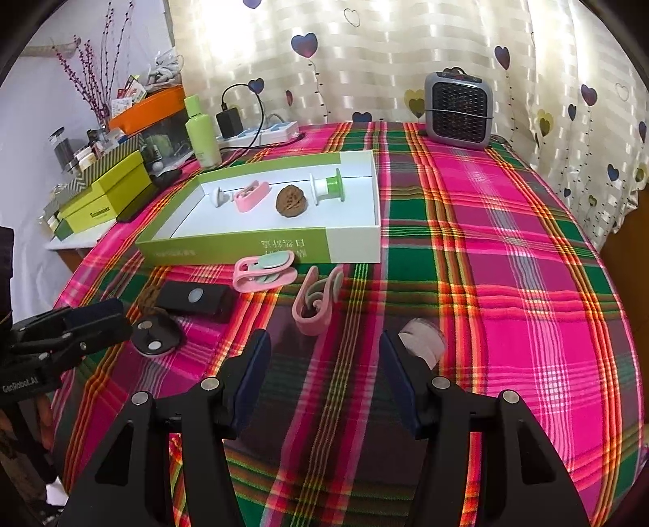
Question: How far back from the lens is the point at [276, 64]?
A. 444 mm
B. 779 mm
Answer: A.

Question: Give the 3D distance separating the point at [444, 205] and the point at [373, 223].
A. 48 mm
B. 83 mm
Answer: B.

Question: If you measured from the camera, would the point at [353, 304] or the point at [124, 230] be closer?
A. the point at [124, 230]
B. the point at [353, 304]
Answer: B.

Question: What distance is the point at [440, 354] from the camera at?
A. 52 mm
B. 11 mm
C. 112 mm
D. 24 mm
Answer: C.

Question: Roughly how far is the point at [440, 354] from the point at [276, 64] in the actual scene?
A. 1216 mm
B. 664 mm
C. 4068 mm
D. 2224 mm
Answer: B.

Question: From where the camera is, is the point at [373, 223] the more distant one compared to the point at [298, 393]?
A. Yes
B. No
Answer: A.

